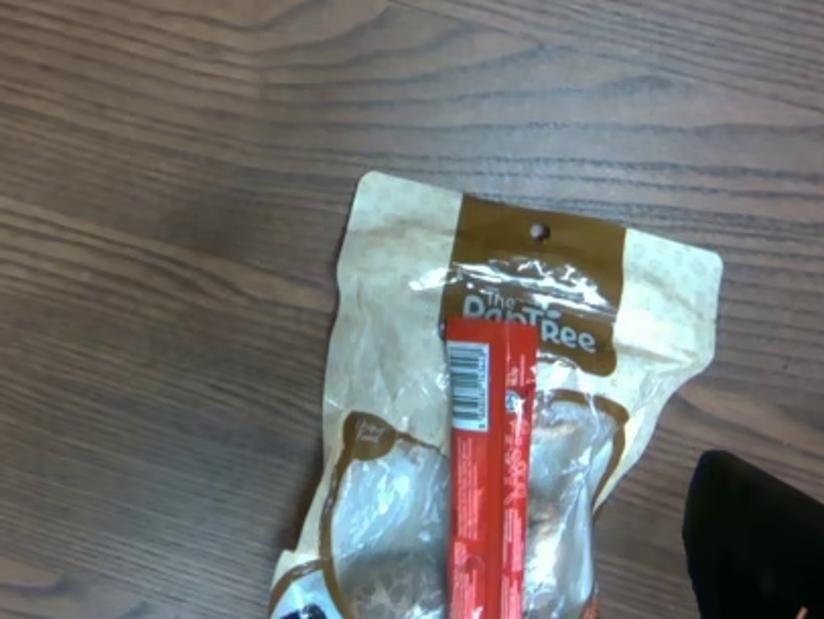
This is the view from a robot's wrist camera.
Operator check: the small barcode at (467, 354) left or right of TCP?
right

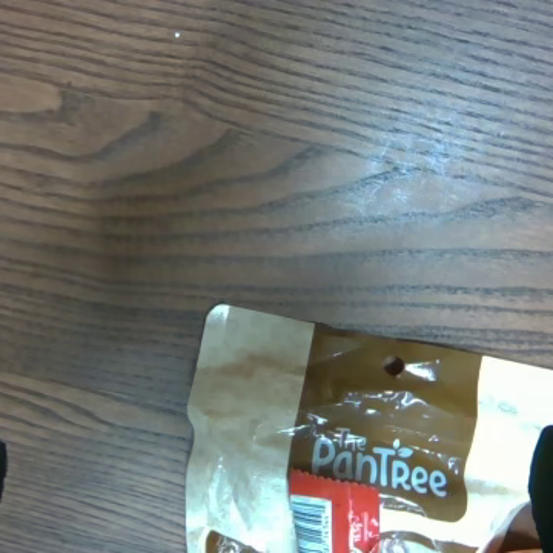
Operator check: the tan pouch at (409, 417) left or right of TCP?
right

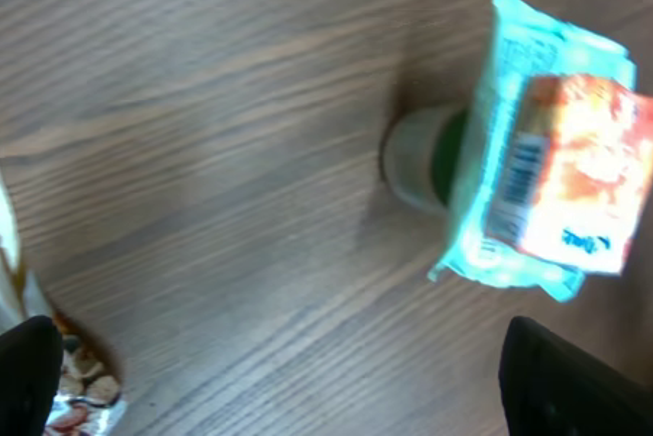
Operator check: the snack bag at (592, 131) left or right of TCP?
right

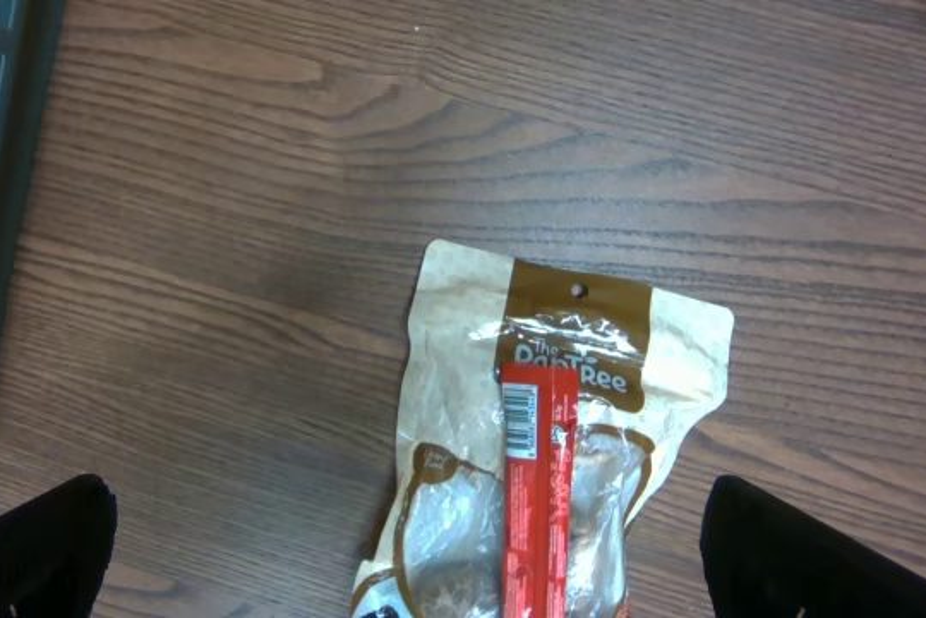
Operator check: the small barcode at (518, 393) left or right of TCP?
right

